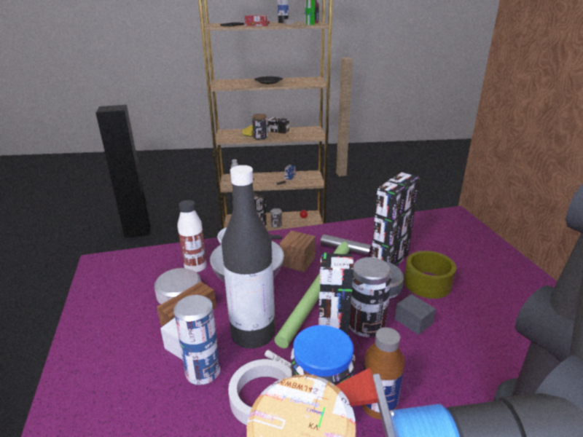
**I'd like the distance from the camera to the hammer at <314, 290>. A rough figure will do.**
Judging by eye, the hammer at <314, 290> is 801 millimeters from the camera.

**Q: distance between the block at <415, 314> and the bottle at <191, 237>? A rough figure will do.**
The actual distance between the block at <415, 314> and the bottle at <191, 237> is close to 443 millimeters.

**Check which of the bottle at <191, 237> and the block at <415, 314> is farther from the camera.**
Of the bottle at <191, 237> and the block at <415, 314>, the camera is farther from the bottle.

**Does the spot at <213, 367> or the spot at <384, 217> sit farther from the camera?**
Between the spot at <213, 367> and the spot at <384, 217>, the more distant from the lens is the spot at <384, 217>.

**Compute the depth of the spot at <303, 306> in camera coordinates. A rough figure will do.**
Judging by eye, the spot at <303, 306> is 761 millimeters from the camera.

